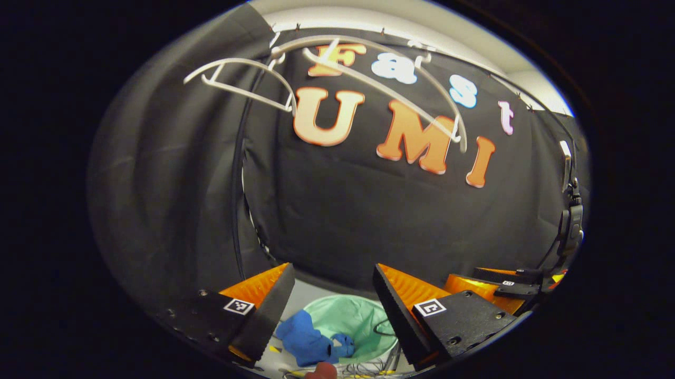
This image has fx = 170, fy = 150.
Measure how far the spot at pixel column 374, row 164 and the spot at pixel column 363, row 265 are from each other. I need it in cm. around 63.8 centimeters
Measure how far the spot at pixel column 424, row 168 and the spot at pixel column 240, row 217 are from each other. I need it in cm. around 96.8 centimeters
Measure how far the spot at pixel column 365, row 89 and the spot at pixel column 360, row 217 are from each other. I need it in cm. around 68.0 centimeters
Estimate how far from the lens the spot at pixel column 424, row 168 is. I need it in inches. around 26.8 inches
